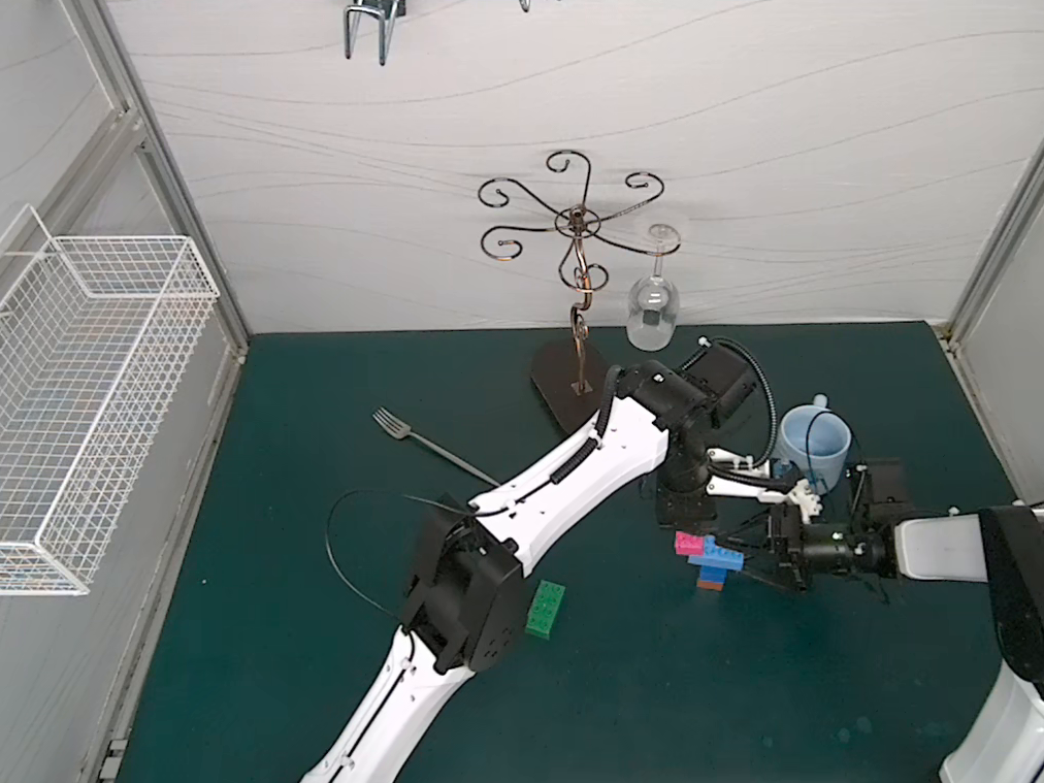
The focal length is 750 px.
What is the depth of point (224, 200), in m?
1.063
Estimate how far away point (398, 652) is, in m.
0.623
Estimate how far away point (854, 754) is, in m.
0.839
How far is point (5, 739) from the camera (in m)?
0.741
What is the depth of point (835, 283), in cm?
118.9
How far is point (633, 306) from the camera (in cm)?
98.4
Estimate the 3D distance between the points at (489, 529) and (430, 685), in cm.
14.1
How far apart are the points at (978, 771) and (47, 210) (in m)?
1.037
